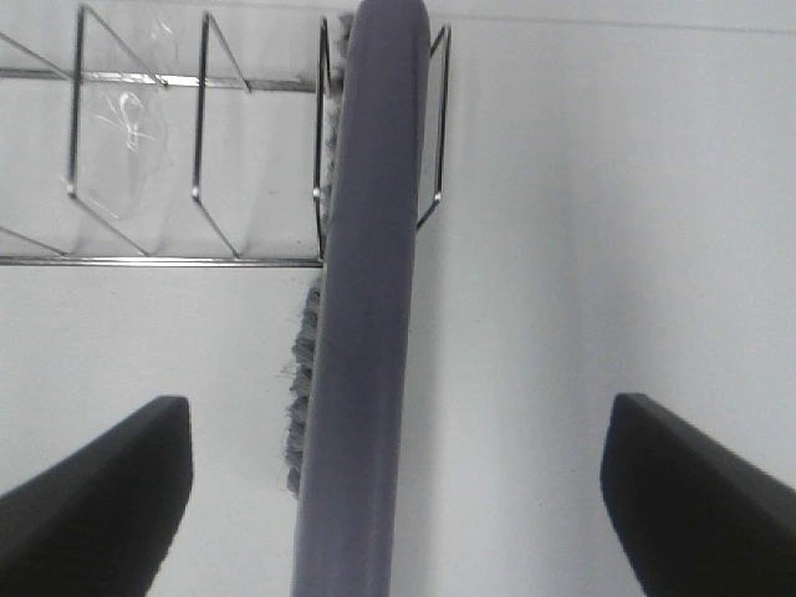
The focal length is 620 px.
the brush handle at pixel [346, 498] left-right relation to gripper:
left
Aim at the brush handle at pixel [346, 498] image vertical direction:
down
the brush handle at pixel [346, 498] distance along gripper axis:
5cm
